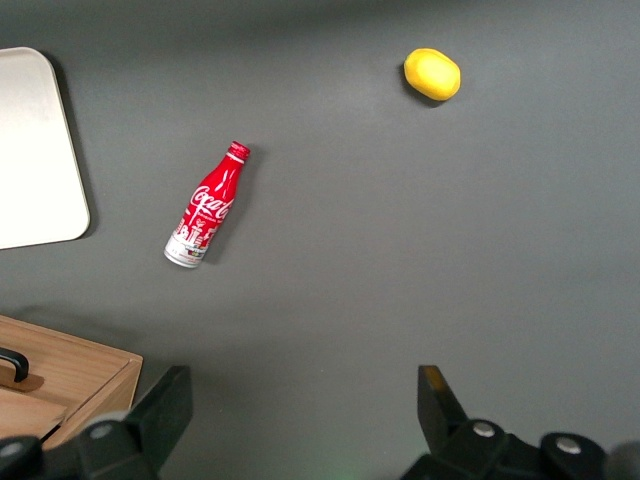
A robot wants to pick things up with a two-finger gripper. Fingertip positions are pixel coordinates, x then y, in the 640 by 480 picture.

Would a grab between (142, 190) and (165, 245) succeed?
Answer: No

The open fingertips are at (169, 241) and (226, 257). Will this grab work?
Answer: No

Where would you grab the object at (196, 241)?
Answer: [[190, 191], [234, 217]]

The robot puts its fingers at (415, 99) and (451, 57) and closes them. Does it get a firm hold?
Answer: Yes

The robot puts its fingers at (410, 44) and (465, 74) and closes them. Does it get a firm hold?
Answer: No

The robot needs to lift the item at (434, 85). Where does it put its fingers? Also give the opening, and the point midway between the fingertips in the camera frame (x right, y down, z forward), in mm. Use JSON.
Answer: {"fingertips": [[417, 100], [443, 51]], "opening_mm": 76, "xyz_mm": [150, -232, 542]}

